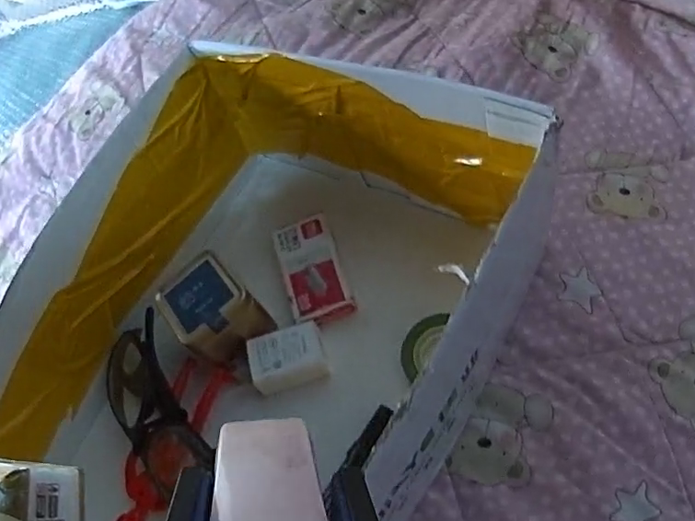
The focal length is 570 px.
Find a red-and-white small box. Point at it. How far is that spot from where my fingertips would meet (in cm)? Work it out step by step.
Where the fingertips would meet: pixel (271, 492), depth: about 12.9 cm
Red-and-white small box: pixel (316, 282), depth: about 34.0 cm
Forward = object depth - fingertip depth = 34.0 - 12.9 = 21.1 cm
Right of the fingertips: about 2.9 cm
Down from the fingertips: about -6.9 cm
Distance = sqrt(forward^2 + right^2 + down^2) = sqrt(21.1^2 + 2.9^2 + (-6.9)^2) = 22.4 cm
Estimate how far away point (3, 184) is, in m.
0.514
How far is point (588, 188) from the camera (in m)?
0.311
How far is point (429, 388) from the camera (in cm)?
19.3
